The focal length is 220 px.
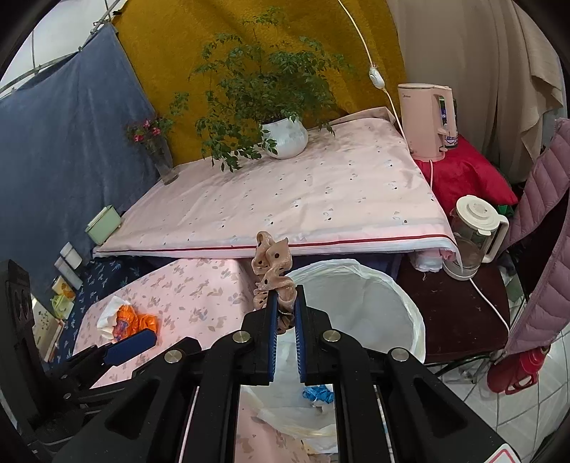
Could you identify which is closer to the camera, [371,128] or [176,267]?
[176,267]

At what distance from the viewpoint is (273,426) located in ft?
0.614

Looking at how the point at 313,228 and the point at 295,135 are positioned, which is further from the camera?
the point at 295,135

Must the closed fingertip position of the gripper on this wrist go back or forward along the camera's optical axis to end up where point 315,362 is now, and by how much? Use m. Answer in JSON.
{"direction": "back", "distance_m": 0.060}

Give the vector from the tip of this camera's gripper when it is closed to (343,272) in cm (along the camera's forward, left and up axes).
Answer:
(20.1, -8.7, -1.5)

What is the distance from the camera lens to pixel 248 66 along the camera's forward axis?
1.643 feet

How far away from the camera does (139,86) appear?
75.2 cm

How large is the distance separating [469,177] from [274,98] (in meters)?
0.621

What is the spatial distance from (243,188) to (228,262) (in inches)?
10.50

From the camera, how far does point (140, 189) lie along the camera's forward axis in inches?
43.36

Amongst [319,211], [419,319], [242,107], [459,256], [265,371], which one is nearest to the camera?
[265,371]

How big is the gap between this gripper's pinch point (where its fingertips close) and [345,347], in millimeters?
62

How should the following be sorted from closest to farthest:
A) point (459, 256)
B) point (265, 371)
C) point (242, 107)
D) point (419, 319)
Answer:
point (265, 371), point (419, 319), point (459, 256), point (242, 107)

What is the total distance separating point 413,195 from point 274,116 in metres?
0.553

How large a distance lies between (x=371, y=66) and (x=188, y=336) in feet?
2.468

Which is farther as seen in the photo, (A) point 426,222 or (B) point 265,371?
(A) point 426,222

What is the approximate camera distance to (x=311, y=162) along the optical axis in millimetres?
626

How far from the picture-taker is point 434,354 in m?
0.392

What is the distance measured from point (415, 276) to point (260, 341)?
0.634 m

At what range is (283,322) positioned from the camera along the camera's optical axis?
11.5cm

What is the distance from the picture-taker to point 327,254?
381mm

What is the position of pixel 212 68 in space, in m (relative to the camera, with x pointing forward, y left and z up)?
(0.525, 0.237, 0.553)

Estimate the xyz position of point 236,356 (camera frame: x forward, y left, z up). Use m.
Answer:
(0.069, 0.018, -0.041)

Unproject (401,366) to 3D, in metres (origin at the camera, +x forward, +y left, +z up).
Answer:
(0.058, -0.038, -0.043)

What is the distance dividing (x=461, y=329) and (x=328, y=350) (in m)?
0.577

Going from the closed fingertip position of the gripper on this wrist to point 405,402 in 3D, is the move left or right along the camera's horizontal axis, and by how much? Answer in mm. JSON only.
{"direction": "right", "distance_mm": 33}

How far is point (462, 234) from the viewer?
1.655 feet
